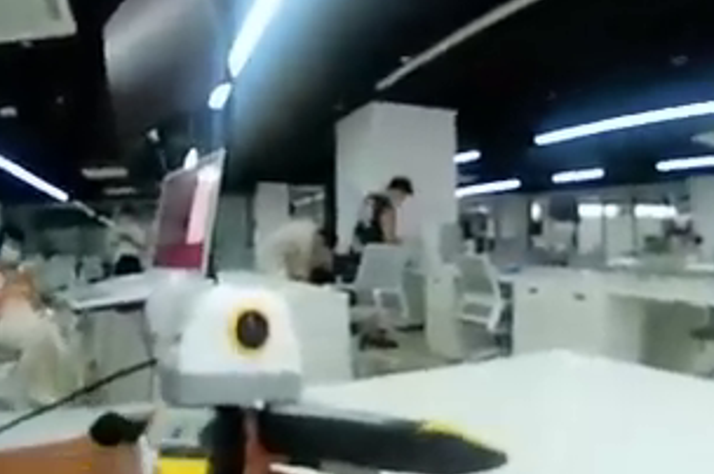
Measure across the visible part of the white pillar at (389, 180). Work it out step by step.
Physical size: about 129.0 cm
Opposite edges: (337, 180), (454, 180)
Size in the image = 454 - 337 = 117 px
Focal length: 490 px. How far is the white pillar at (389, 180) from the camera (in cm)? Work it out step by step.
Distance from the camera = focal length * physical size / size in the image = 490 * 129.0 / 117 = 540.3 cm
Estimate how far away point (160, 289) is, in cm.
26.9
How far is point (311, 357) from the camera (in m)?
2.343
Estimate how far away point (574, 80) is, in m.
4.305
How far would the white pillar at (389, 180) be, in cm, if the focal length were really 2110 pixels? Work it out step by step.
Distance from the camera = focal length * physical size / size in the image = 2110 * 129.0 / 117 = 2326.4 cm
